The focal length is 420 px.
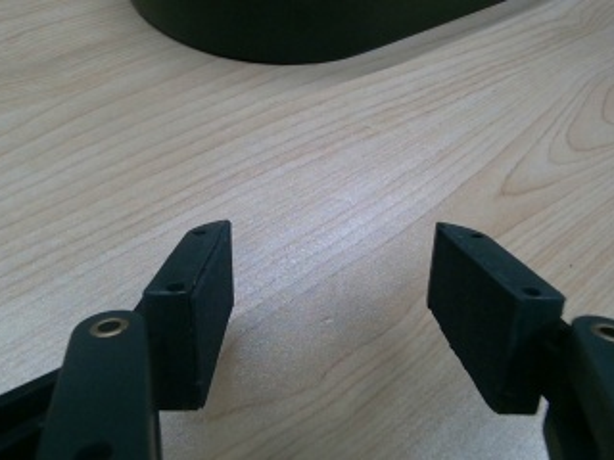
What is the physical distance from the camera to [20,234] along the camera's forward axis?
12.1 centimetres

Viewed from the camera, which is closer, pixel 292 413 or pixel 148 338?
pixel 148 338

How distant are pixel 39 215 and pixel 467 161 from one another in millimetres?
150

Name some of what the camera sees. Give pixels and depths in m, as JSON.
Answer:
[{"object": "oval tray", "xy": [307, 29], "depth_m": 0.172}]

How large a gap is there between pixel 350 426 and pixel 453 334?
35mm

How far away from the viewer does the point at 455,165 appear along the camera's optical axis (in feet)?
0.52

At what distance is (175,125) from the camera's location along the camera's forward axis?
0.507 ft

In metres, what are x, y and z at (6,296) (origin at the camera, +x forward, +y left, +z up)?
(0.110, 0.082, -0.018)

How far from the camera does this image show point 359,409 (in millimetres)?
105

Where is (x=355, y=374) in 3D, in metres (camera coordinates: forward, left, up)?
(0.109, -0.013, -0.038)

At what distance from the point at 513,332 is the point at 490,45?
189 millimetres

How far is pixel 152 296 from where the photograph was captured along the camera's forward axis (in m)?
0.07

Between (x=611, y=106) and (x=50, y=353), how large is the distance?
238 millimetres

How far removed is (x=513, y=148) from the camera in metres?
0.17

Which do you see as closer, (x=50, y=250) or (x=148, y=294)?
(x=148, y=294)

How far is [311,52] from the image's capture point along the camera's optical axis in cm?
18.1

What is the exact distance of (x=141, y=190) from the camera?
135 millimetres

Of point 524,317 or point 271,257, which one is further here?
point 271,257
